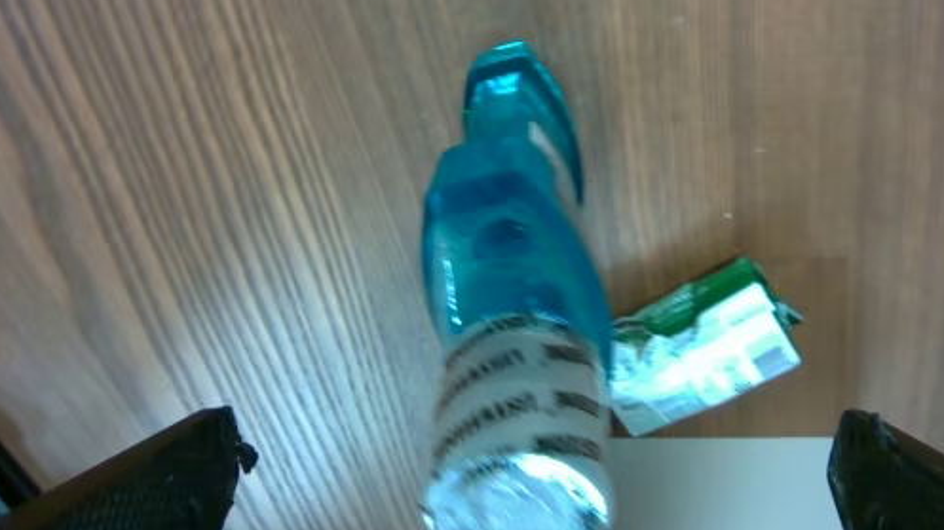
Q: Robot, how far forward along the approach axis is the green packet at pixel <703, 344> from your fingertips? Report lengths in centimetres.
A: 14.2 cm or so.
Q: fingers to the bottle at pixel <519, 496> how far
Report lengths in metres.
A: 0.010 m, roughly.
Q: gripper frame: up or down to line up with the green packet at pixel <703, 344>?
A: Move down.
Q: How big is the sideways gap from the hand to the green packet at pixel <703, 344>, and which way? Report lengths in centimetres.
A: Roughly 7.1 cm right.
